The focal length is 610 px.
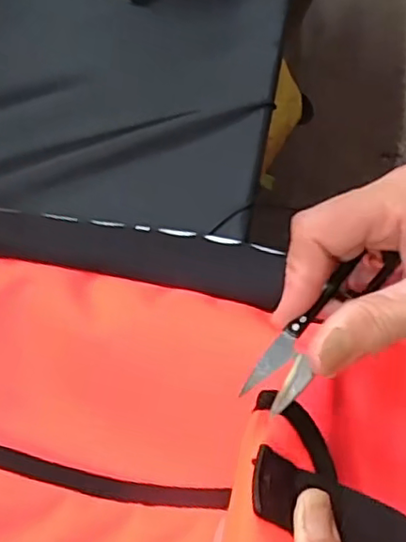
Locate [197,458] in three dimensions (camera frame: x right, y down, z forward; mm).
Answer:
(-2, 91, 308)

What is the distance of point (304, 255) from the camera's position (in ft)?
0.776

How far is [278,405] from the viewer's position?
8.97 inches

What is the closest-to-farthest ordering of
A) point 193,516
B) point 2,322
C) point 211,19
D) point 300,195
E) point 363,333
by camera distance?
point 363,333 → point 193,516 → point 2,322 → point 211,19 → point 300,195

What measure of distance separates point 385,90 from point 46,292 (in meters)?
1.255

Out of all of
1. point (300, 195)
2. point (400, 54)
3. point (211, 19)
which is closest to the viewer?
point (211, 19)

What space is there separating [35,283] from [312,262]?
16.7cm

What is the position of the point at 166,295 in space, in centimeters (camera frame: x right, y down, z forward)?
(-2.0, 1.3, 33.9)

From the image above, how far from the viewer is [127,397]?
31.7cm

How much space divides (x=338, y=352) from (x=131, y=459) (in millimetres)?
135

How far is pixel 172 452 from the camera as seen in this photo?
1.014 feet

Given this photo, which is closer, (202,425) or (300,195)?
(202,425)

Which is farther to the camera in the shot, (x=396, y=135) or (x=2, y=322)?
(x=396, y=135)

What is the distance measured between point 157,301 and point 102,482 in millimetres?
91

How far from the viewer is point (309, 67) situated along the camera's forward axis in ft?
4.691

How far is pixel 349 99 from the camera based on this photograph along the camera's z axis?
4.556ft

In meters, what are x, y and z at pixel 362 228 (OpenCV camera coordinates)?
(0.061, -0.016, 0.230)

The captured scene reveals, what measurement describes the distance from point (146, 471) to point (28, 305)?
0.340 feet

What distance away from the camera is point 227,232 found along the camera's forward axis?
392 millimetres

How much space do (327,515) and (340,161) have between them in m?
1.181

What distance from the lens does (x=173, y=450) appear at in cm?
31.0

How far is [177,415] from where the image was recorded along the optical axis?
313 mm
